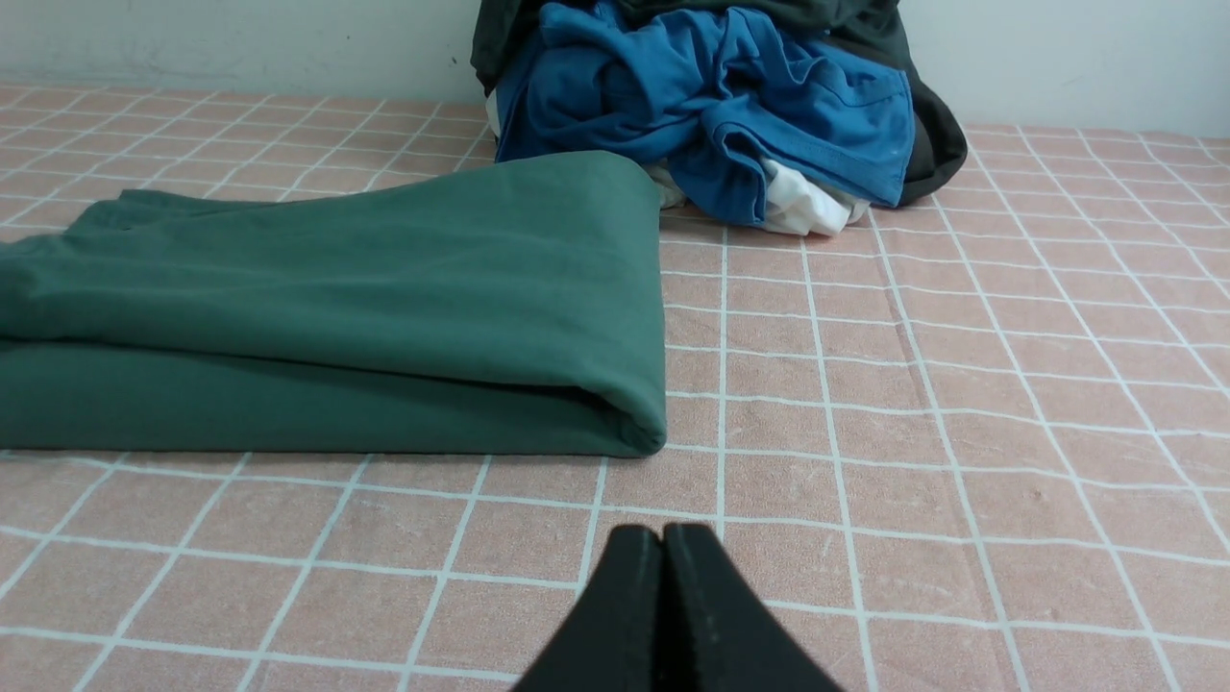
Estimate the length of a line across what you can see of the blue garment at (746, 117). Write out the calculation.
Real size ≈ 25.3 cm
Edges: (518, 56), (907, 161)
Size in pixels = √((907 - 518)² + (161 - 56)²) = 403 px
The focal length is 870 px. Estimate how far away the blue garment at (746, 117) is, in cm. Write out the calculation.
Distance = focal length × real size / size in pixels = 870 × 25.3 / 403 = 54.6 cm
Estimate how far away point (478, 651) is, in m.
0.278
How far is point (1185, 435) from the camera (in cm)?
38.3
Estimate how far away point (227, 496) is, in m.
0.333
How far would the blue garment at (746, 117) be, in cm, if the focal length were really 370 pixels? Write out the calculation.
Distance = focal length × real size / size in pixels = 370 × 25.3 / 403 = 23.2 cm
